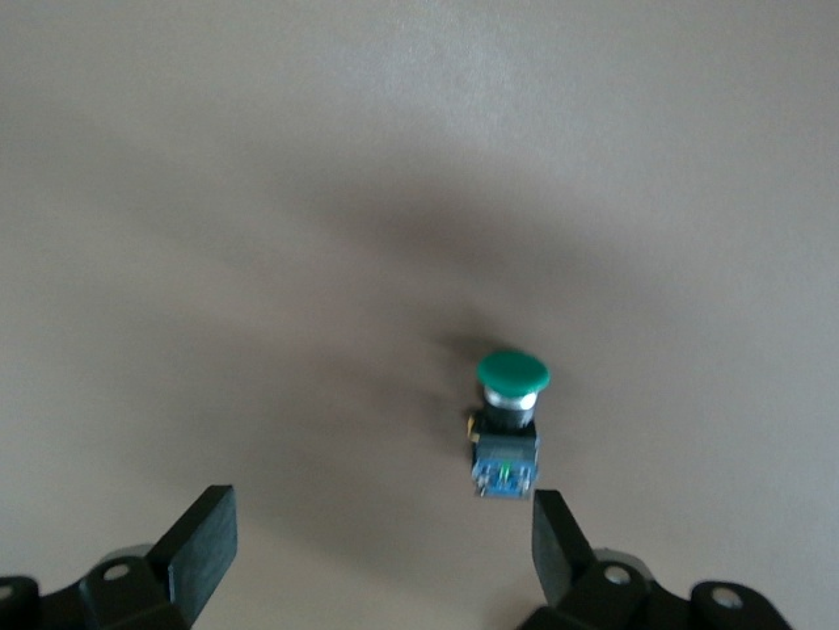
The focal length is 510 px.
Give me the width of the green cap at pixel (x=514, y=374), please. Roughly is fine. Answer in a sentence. The true width of the green cap at pixel (x=514, y=374) is 4cm.
